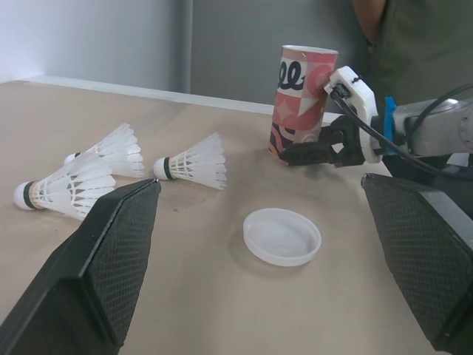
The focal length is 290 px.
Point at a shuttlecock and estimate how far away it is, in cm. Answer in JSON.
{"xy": [199, 166], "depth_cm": 31.6}
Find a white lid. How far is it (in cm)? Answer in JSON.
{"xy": [281, 237], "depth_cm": 26.4}
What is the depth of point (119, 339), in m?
0.067
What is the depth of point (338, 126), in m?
0.355
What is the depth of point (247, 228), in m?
0.261
